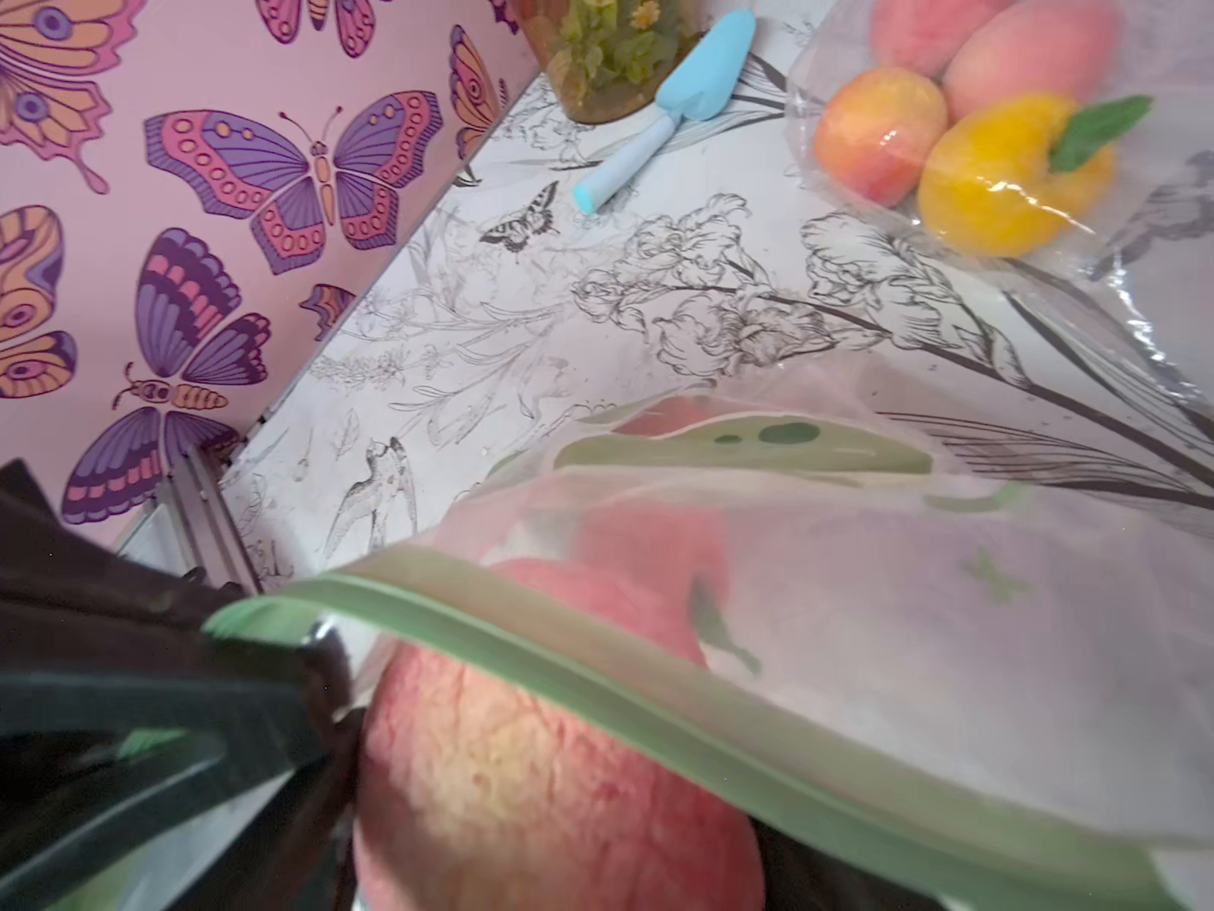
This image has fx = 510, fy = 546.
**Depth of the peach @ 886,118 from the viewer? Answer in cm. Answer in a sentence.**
From the lens, the peach @ 886,118 is about 28.0 centimeters away.

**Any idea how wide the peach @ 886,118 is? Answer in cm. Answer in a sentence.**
The real width of the peach @ 886,118 is roughly 6.3 centimeters.

